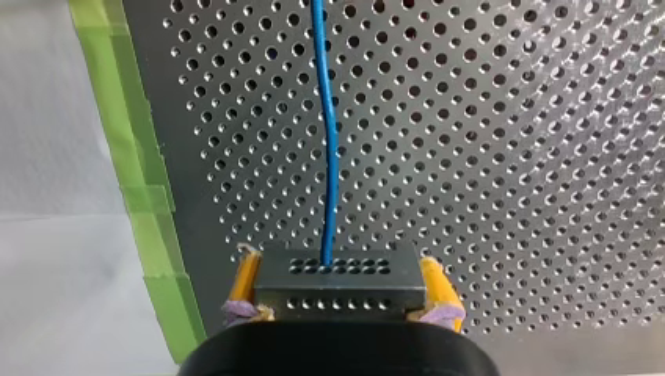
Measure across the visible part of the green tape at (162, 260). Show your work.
True size ~ 4.2 cm
Edge pixels: (119, 182), (165, 170)
Size in pixels = sqrt((165 - 119)**2 + (182 - 170)**2) = 48 px
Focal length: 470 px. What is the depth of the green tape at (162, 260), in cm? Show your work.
Distance from the camera = focal length * true size / size in pixels = 470 * 4.2 / 48 = 41.1 cm
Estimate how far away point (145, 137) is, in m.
0.381
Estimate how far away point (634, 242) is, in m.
0.393
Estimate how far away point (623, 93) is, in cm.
33.9
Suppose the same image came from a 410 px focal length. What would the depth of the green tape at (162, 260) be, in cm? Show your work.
Distance from the camera = focal length * true size / size in pixels = 410 * 4.2 / 48 = 35.9 cm
